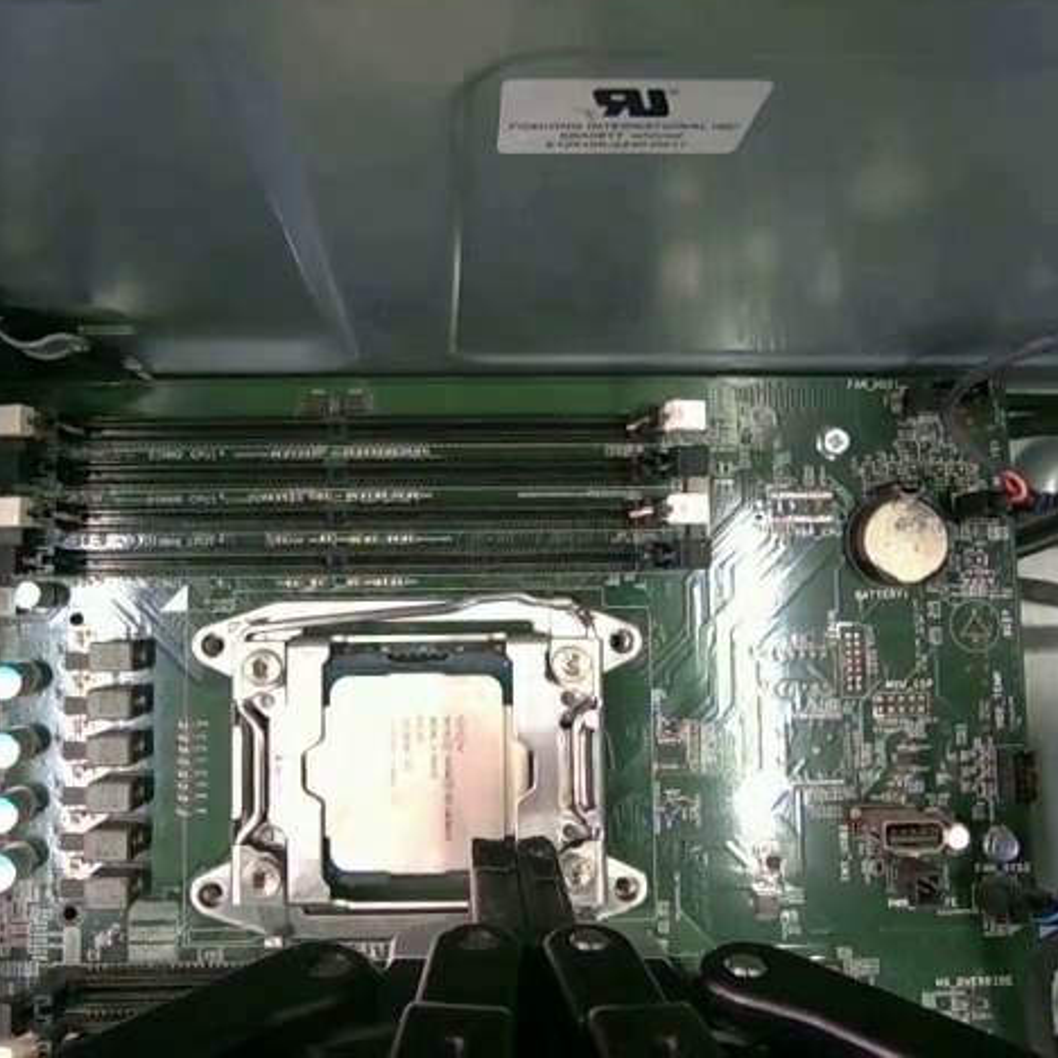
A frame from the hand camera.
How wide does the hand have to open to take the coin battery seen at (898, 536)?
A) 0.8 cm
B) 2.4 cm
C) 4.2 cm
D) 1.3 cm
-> B
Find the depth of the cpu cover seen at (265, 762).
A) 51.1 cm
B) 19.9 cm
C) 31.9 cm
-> B
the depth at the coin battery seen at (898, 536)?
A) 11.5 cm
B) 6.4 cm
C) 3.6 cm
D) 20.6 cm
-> D
